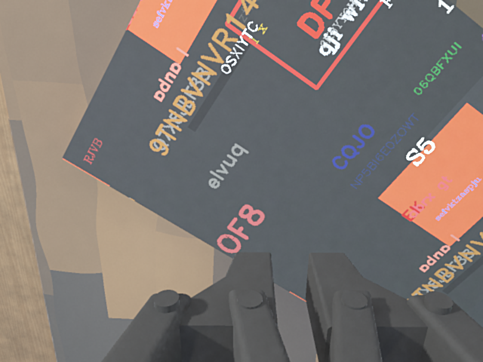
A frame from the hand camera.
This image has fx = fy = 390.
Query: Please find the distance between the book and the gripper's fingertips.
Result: about 3.9 inches
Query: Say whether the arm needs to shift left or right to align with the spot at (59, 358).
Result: left
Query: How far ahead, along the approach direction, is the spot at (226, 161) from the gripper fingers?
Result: about 3.9 inches
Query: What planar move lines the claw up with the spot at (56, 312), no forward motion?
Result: 5.1 inches left, then 4.7 inches down
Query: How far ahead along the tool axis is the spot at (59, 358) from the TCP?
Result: about 4.6 inches
